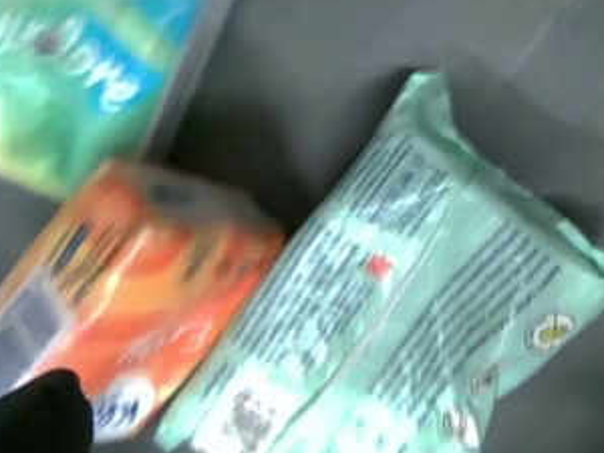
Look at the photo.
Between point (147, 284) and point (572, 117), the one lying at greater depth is point (572, 117).
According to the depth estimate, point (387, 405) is 169 millimetres from the camera.
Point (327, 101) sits 178 millimetres from the camera.
